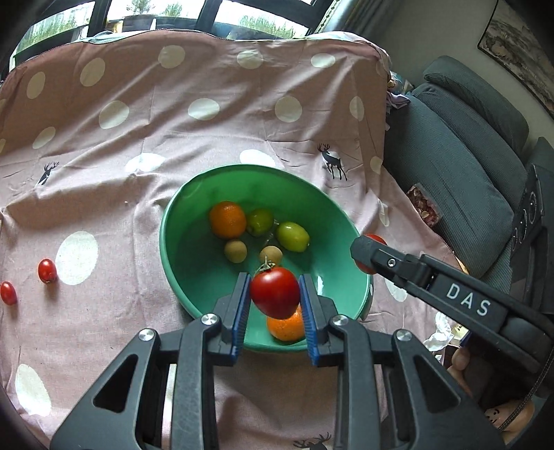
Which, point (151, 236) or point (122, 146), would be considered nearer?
point (151, 236)

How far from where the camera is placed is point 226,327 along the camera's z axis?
0.074 meters

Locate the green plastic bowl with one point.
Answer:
(173, 242)

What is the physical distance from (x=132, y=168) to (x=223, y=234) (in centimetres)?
19.2

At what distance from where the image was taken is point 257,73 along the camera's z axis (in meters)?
0.427

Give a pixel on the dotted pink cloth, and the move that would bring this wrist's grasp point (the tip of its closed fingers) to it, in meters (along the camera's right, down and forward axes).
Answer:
(207, 138), offset (-0.134, -0.204, 0.238)

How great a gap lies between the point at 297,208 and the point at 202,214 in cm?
12.2

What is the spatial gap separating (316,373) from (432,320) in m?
0.300

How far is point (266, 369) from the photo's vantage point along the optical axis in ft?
0.575

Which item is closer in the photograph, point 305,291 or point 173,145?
point 305,291

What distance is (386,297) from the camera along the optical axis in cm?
30.3

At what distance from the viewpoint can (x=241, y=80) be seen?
16.55 inches

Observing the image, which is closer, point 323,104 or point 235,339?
point 235,339

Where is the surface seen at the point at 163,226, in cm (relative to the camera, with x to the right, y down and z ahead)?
(-8.9, 0.0, 15.0)

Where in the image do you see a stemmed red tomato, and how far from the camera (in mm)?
(275, 292), 107 mm

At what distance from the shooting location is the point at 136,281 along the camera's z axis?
0.561 ft

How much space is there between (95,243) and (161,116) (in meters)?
0.283

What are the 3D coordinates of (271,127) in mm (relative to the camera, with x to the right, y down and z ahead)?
(-14, -228, 450)

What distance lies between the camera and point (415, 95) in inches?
25.72

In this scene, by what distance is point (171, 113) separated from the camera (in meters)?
0.348
